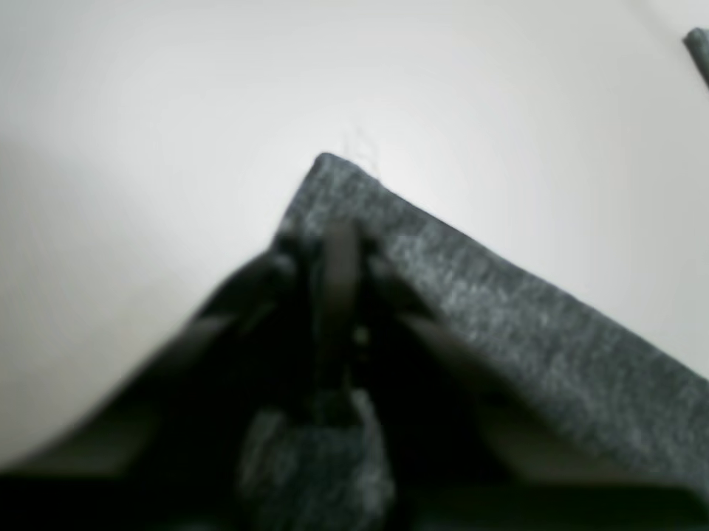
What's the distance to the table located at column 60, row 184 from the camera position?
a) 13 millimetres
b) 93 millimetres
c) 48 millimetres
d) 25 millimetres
b
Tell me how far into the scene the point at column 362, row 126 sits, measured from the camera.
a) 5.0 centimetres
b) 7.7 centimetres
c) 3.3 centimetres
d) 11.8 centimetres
d
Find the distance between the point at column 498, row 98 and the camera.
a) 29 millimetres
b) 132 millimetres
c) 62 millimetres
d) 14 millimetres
b
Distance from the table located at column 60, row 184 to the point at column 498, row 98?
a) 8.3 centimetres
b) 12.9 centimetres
b
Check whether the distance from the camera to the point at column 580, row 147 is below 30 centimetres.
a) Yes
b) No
a
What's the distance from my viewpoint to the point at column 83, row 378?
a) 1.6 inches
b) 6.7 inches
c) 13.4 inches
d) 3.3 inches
d
